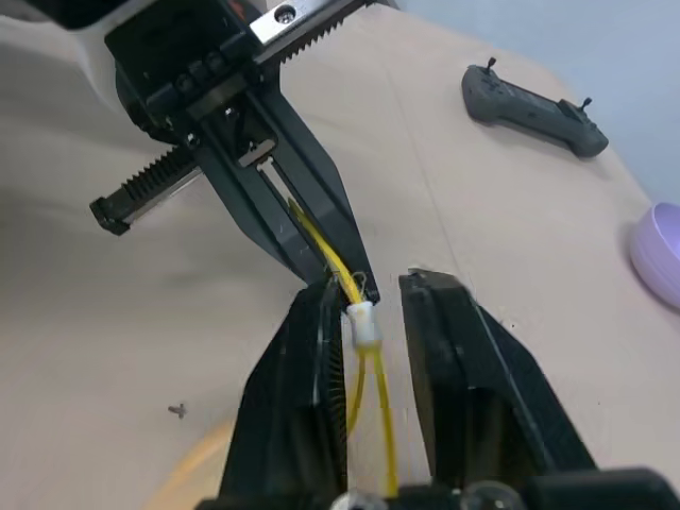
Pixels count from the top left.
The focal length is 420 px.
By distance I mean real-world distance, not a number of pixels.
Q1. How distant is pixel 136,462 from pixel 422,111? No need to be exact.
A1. ~42 cm.

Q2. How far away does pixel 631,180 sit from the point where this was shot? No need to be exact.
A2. ~61 cm.

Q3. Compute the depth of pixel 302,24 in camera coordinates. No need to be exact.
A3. ~13 cm.

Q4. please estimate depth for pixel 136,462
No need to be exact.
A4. ~18 cm.

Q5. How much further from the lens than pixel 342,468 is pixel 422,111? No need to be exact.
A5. ~39 cm.

